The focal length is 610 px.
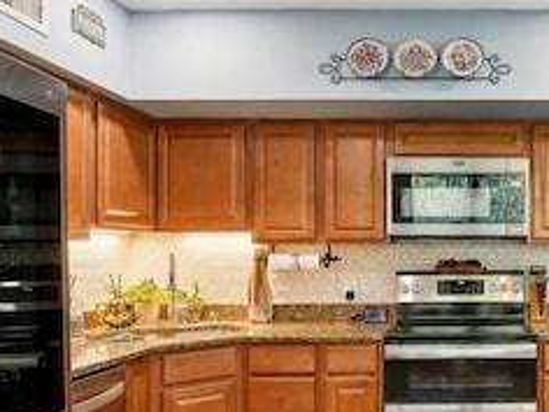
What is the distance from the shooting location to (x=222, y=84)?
346cm

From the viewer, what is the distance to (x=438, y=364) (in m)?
3.01

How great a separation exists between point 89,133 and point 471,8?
1984 mm

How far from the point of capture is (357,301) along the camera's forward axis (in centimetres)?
377

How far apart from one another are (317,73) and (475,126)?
0.92 metres

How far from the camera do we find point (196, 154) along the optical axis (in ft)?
12.5

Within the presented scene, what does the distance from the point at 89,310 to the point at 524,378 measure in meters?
2.30

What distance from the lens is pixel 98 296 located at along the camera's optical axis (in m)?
3.65

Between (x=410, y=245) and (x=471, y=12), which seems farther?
(x=410, y=245)

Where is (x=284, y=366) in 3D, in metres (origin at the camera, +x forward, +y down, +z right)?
(3.26, 0.84, 0.09)

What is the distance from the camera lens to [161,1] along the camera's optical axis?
11.4 feet

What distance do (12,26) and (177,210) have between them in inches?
50.8

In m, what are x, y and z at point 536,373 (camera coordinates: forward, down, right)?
(2.88, 0.87, 1.35)

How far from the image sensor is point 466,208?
3268mm

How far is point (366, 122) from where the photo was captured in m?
3.53

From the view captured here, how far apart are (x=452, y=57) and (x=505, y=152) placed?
64 centimetres

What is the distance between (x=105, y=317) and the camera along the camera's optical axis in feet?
11.8

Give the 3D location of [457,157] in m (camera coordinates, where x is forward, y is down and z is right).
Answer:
(3.32, -0.28, 1.04)

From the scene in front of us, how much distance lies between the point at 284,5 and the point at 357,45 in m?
0.41
